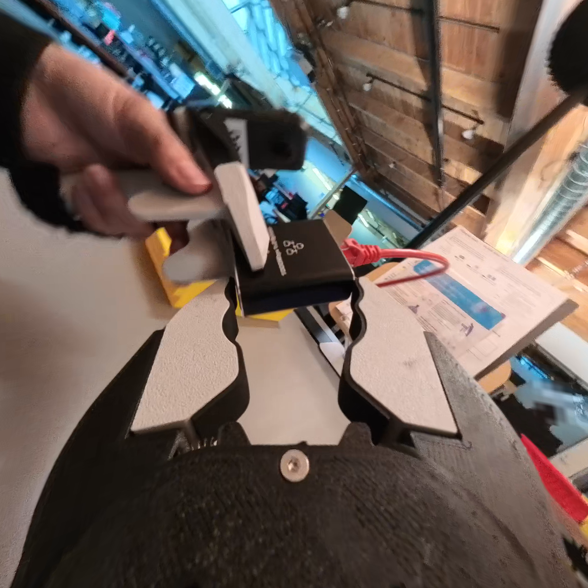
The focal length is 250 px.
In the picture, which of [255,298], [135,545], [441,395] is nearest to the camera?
[135,545]

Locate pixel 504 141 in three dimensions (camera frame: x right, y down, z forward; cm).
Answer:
(289.5, -209.6, 338.7)

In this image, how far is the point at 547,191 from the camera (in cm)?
275.3

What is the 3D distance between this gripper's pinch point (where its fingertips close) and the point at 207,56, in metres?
6.79

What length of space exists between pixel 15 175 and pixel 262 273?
0.498 ft

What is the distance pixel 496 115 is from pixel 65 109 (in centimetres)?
423.4

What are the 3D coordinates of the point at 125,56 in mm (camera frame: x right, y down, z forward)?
(-2697, -3792, 3939)

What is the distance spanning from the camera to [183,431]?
61mm

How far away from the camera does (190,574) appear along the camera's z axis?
0.04m

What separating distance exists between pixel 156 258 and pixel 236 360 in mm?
358

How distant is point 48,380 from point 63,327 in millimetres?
55

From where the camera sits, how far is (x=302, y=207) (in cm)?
480.7

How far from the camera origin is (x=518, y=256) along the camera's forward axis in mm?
3931

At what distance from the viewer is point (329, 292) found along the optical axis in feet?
0.40

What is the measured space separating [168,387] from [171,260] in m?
0.11

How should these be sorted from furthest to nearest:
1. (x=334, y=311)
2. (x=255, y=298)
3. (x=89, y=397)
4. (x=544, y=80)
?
(x=544, y=80), (x=334, y=311), (x=89, y=397), (x=255, y=298)

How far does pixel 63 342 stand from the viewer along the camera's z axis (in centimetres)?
21.4

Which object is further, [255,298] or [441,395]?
[255,298]

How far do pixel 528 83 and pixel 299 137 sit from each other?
2.23 m

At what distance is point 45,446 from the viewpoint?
0.16 meters

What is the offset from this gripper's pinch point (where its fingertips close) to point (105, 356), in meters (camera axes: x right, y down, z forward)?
(-0.177, 0.067, 0.087)

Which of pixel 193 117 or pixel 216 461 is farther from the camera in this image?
pixel 193 117

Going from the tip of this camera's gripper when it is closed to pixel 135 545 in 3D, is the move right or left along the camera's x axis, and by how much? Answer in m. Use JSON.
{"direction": "left", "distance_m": 0.026}

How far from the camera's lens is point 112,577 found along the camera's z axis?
37 millimetres

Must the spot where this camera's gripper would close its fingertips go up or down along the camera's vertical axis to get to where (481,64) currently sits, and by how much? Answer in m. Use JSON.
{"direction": "up", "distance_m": 2.649}

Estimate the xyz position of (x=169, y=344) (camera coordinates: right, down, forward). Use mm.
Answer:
(-42, 17, 83)

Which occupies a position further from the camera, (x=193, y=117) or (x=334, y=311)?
(x=334, y=311)
